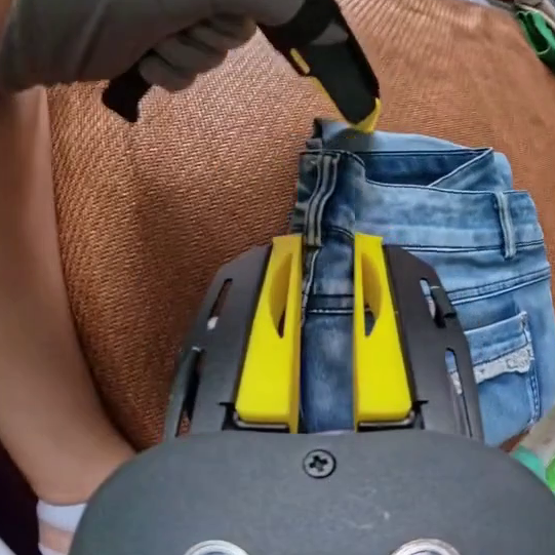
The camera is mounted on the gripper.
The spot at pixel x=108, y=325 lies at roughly 174 millimetres from the camera.
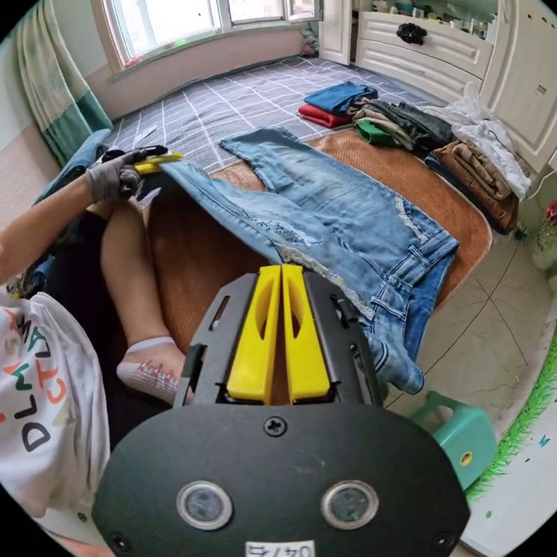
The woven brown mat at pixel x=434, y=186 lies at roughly 450 millimetres from the camera.
